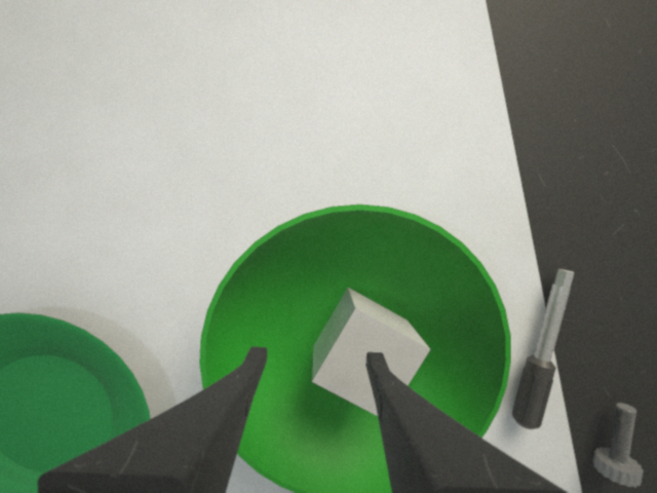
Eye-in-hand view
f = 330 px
Query: Tell me the distance from the viewpoint to the bowl at pixel (300, 305). Roughly is fine.
Result: Close to 21 cm.
Query: What's the distance to the screwdriver at pixel (540, 361) from the camera position? Roughly is fine.
Result: It's about 21 cm away.
Query: what is distance between the spot at pixel (153, 27) and the block at pixel (358, 337)
Roughly is fine.
Result: I get 21 cm.
Query: Which one is farther, camera-wise: the block at pixel (358, 337) or the bolt at pixel (619, 449)?
Result: It's the bolt.
